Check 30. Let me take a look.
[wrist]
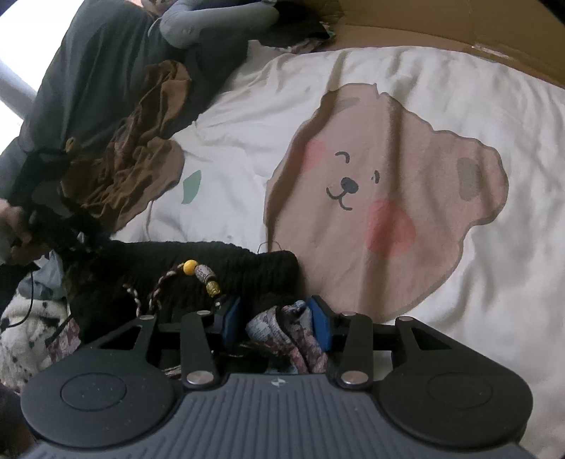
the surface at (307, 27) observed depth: 14.9 inches
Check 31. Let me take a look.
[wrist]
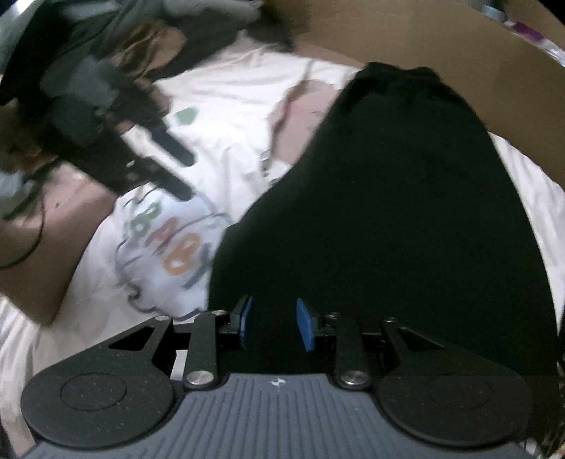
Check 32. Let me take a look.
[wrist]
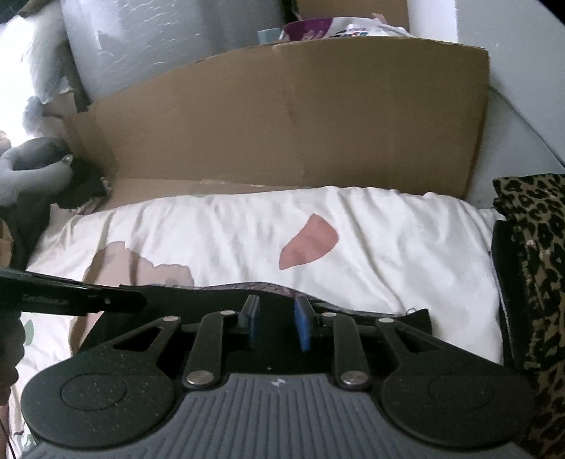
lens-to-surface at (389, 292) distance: 8.7 inches
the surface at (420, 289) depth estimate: 8.5 inches
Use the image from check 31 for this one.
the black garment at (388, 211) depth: 9.6 inches
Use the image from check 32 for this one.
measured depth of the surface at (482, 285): 7.5 inches
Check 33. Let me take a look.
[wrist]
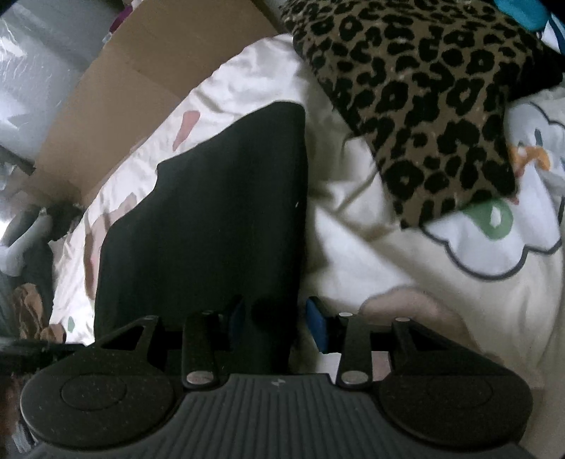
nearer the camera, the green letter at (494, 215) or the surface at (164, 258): the green letter at (494, 215)
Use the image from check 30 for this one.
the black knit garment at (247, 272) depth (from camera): 5.9 inches
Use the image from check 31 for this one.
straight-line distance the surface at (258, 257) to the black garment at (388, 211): 5.3 inches
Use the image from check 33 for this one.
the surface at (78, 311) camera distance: 15.6 inches
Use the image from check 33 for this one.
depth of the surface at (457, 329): 4.0 inches
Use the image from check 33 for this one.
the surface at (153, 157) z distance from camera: 16.0 inches
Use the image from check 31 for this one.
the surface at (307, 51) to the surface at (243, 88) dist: 10.7 inches
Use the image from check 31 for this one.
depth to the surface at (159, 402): 1.7 inches
